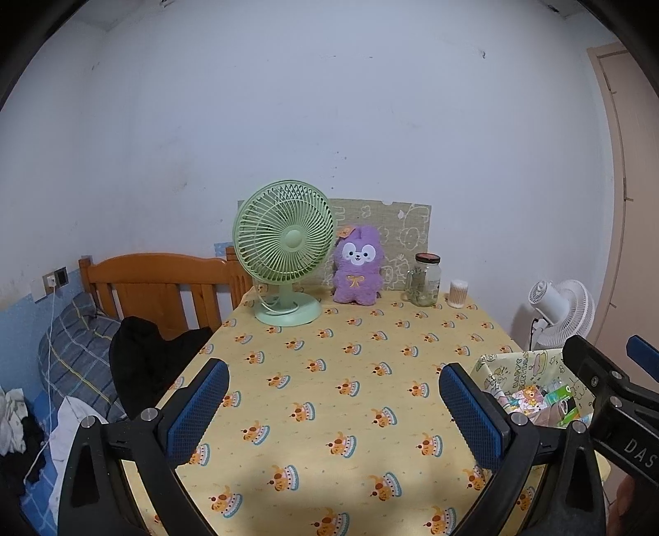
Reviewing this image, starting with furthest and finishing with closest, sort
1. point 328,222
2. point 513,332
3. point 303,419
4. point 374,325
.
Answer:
point 513,332, point 374,325, point 328,222, point 303,419

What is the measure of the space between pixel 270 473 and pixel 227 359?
26.1 centimetres

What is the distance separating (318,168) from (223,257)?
412 millimetres

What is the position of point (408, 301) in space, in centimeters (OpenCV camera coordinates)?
(22.2, 3.8, 72.1)

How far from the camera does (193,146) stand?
64.6 cm

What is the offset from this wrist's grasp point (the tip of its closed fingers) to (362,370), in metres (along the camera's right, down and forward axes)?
(0.053, 0.110, 0.304)

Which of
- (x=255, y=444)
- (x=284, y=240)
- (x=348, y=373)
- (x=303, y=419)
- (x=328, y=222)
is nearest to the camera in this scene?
(x=255, y=444)

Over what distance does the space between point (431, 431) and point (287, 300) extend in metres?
0.453

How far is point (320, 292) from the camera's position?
77.2cm

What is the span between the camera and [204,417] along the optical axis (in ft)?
0.263

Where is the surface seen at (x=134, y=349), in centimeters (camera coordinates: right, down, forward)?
(-63.6, 19.3, 61.4)

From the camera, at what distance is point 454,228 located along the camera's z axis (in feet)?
2.380

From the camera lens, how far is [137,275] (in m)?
0.782

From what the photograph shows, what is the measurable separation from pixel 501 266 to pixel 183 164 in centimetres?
115.4

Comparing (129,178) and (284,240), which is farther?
(129,178)

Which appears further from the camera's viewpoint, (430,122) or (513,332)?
(513,332)

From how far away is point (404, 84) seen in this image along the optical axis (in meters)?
0.568

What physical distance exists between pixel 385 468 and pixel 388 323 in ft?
1.249

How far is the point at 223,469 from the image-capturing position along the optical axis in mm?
231

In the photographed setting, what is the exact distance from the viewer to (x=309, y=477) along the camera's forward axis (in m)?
0.236

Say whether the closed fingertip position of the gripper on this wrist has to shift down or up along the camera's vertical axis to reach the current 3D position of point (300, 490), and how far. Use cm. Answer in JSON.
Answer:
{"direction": "down", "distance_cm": 19.1}

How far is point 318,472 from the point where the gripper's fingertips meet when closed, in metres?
0.214

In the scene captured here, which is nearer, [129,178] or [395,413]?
[395,413]

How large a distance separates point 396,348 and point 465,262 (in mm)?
460

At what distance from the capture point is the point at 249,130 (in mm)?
635

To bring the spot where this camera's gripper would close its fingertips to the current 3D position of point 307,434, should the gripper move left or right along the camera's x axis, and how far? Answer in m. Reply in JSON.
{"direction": "left", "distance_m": 0.033}

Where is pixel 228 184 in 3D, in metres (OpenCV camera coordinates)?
(-0.322, -0.325, 0.696)
